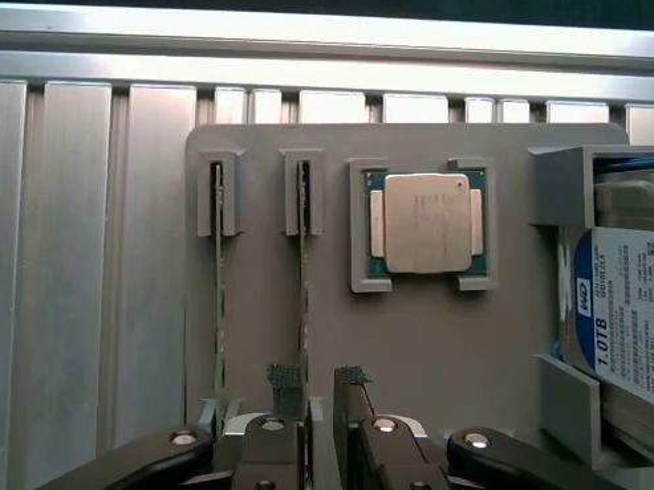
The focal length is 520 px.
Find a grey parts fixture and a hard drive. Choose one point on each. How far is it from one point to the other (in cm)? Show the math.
Grey parts fixture: pixel (427, 344), depth ≈ 23.6 cm
Hard drive: pixel (652, 321), depth ≈ 17.5 cm
Difference across the image ≈ 6.6 cm
Depth difference = 23.6 - 17.5 = 6.1 cm
Straight-line distance = √(difference across the image² + depth difference²) = √(6.6² + 6.1²) = 9.0 cm
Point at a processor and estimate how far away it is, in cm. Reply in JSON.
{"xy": [430, 223], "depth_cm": 22.5}
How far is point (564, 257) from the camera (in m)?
0.23
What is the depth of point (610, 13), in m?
1.15
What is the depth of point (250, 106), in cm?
24.9
